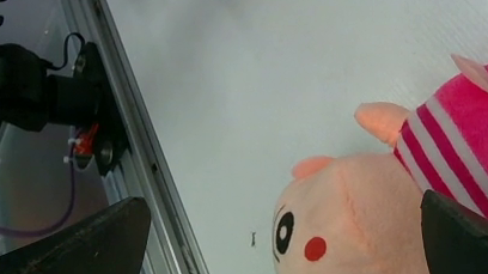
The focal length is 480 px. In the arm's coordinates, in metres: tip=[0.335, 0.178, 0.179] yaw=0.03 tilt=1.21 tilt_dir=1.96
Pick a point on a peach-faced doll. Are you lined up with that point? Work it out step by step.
Peach-faced doll: pixel (394, 254)
Going straight down, the gripper lands at: (484, 217)
Gap right in the picture ≈ -0.010 m
Gap up in the picture ≈ -0.018 m
Picture right, in the arm's axes = (cos(yaw), sin(yaw)) = (cos(0.03), sin(0.03)) = (1.000, 0.030)
Picture up, in the arm's axes = (-sin(yaw), cos(yaw)) = (-0.030, 1.000)
Move = gap right · picture right + gap up · picture up = -0.010 · (1.000, 0.030) + (-0.018) · (-0.030, 1.000) = (-0.009, -0.018) m
Target = tip + move = (0.335, 0.178) + (-0.009, -0.018) = (0.326, 0.160) m
Distance to move = √((-0.009)² + (-0.018)²) = 0.02012 m
Lined up (within 0.02 m)? 0.02012 ≥ 0.02, so no
